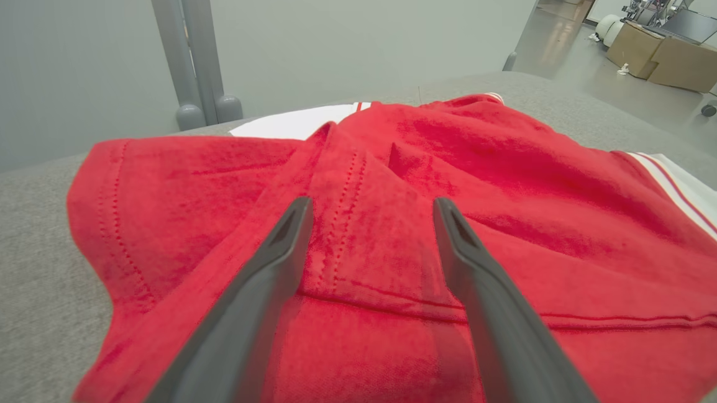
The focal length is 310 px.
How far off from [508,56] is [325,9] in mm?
768

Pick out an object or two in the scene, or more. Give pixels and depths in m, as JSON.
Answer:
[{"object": "grey metal post", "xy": [182, 46], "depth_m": 0.430}]

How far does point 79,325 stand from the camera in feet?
0.375

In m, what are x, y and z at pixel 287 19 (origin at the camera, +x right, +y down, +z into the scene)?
(-0.120, -0.309, 0.497)

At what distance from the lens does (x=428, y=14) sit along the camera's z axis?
67.9 centimetres

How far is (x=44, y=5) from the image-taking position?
31.3cm

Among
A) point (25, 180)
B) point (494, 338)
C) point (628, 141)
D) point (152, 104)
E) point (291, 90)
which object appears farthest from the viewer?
point (291, 90)

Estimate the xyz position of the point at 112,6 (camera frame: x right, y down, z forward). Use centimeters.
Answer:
(-30.5, -24.2, 35.3)

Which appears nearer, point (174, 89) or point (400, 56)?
point (174, 89)

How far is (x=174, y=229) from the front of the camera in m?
0.112

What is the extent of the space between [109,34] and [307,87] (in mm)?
322

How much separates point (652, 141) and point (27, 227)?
56.0 centimetres

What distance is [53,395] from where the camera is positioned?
0.096m

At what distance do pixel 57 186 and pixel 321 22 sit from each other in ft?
1.620

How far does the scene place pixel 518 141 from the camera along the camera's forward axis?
18.5cm

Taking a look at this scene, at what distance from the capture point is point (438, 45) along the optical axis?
0.765 meters

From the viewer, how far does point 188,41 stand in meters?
0.432

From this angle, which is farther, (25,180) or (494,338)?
(25,180)
